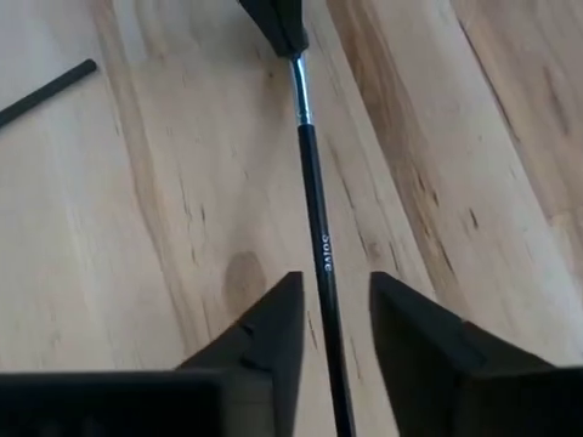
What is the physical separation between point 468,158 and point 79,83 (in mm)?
166

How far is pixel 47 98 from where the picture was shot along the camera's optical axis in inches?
7.03

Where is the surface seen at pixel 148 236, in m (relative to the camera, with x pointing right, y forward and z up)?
(-0.057, 0.160, -0.007)

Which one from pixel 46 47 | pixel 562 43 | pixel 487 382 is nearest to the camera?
pixel 487 382

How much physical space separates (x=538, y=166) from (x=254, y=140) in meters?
0.10

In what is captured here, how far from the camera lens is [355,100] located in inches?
5.93

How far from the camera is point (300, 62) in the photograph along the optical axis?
0.15m

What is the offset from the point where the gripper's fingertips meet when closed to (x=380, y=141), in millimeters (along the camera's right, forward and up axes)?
(19, 38, 48)

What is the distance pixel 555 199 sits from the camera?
0.13 m

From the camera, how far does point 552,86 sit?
0.449 feet

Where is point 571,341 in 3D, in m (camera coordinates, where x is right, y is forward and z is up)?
(0.092, 0.125, -0.041)

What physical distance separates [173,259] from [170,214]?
0.02 m

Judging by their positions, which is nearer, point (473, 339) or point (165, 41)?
point (473, 339)

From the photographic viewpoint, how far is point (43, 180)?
174 mm

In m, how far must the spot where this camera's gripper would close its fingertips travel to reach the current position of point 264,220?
0.05

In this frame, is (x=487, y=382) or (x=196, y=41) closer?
(x=487, y=382)

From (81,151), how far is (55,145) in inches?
0.54

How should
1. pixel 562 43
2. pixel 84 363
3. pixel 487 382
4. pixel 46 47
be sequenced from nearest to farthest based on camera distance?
pixel 487 382 < pixel 562 43 < pixel 84 363 < pixel 46 47

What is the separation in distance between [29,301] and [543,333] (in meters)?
0.20

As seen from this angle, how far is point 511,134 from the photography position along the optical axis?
0.14 meters

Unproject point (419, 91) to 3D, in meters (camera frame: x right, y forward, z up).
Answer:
(0.048, 0.146, 0.048)

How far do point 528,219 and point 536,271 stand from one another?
0.059 ft

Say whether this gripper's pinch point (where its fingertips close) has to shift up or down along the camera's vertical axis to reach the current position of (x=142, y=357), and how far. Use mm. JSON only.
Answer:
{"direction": "down", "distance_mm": 35}

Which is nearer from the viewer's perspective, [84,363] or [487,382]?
[487,382]

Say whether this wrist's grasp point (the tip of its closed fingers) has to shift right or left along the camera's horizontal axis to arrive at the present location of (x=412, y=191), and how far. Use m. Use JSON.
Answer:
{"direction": "right", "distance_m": 0.030}

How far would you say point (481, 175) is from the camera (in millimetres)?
138

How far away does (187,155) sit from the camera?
16.2cm
